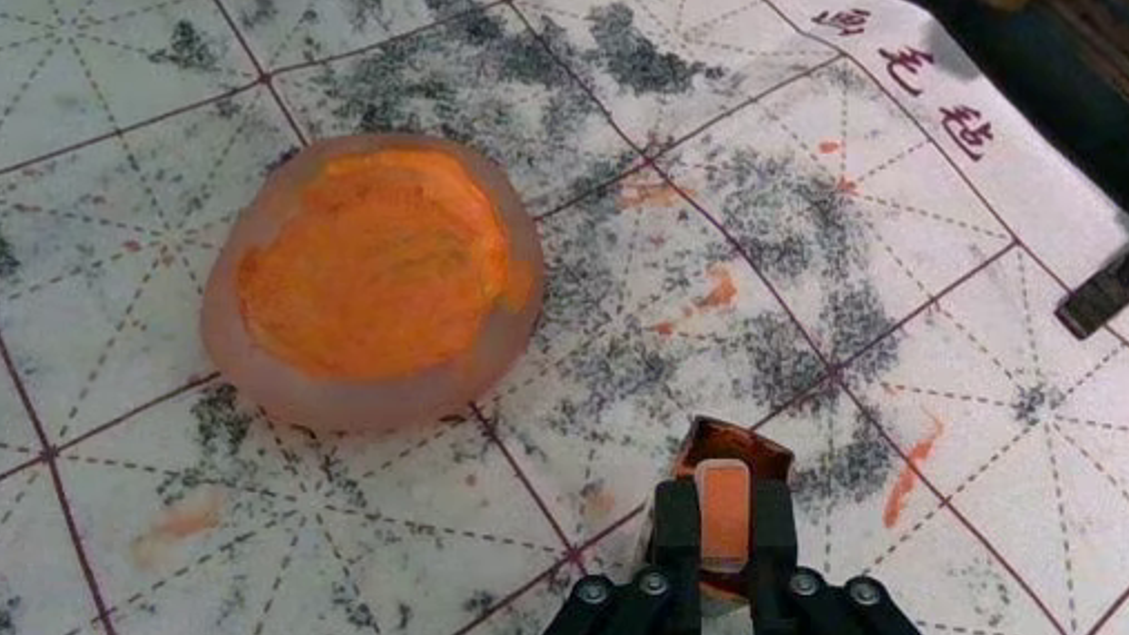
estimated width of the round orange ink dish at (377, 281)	9 centimeters
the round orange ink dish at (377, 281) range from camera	25 centimeters
